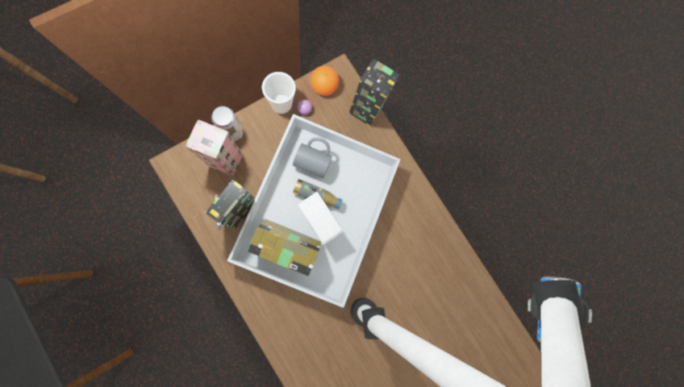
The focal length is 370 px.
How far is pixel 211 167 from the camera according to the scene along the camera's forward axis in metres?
0.97

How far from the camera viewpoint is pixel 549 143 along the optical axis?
1883 mm

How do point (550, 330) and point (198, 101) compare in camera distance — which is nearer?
point (550, 330)

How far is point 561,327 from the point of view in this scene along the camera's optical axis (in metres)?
0.40

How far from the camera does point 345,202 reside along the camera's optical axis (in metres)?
1.00

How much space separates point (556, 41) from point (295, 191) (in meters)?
1.83

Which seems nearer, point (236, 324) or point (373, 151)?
point (373, 151)

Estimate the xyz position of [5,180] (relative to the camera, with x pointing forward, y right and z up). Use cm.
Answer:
(159.1, -146.4, 5.8)

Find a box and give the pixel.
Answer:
(214, 147)

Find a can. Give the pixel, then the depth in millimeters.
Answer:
(227,122), 864 millimeters

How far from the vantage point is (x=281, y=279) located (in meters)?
0.90

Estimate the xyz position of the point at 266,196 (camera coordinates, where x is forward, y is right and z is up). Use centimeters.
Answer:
(97.8, -20.2, -0.8)

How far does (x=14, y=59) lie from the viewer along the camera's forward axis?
130.9 centimetres

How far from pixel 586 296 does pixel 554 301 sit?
1656mm

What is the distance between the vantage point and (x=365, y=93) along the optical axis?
873 mm

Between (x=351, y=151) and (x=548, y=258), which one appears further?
(x=548, y=258)

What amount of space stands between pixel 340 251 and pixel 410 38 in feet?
4.49

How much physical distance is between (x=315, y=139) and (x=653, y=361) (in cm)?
201.9

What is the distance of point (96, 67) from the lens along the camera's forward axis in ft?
3.13
